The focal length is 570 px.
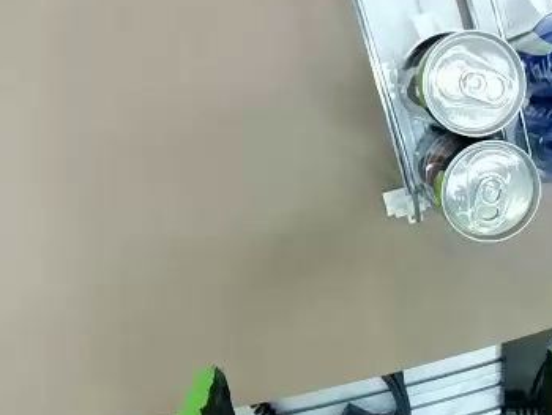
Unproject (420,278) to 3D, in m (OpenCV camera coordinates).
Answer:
(0.107, 0.053, 0.411)

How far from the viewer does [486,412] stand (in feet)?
1.905

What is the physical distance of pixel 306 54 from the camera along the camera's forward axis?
1.274 ft

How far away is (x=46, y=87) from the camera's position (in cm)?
41.2

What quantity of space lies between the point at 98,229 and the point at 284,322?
16.1 cm

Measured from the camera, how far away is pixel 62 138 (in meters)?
0.418

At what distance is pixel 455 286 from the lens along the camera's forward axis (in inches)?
16.09

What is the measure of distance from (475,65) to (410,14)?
0.420 ft

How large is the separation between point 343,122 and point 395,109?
0.123 feet

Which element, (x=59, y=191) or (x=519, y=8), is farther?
(x=59, y=191)

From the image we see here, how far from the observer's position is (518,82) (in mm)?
256

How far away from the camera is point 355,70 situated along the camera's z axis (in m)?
0.387

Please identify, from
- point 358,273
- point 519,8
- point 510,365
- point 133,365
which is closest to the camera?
point 519,8

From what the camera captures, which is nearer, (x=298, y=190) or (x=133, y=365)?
(x=298, y=190)

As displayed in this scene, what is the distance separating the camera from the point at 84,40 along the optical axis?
15.84 inches

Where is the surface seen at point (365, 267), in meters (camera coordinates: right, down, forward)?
(0.065, 0.044, 0.413)

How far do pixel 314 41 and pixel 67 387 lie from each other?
351 mm

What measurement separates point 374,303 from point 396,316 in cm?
2.0

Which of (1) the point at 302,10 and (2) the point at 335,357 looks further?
(2) the point at 335,357

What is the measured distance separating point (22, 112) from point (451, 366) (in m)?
0.488

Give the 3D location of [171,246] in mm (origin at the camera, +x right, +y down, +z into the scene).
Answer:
(-80, 29, 426)

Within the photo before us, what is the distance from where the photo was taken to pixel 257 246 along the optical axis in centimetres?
41.9

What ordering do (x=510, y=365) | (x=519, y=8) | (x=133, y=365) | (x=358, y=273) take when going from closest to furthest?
(x=519, y=8) < (x=358, y=273) < (x=133, y=365) < (x=510, y=365)
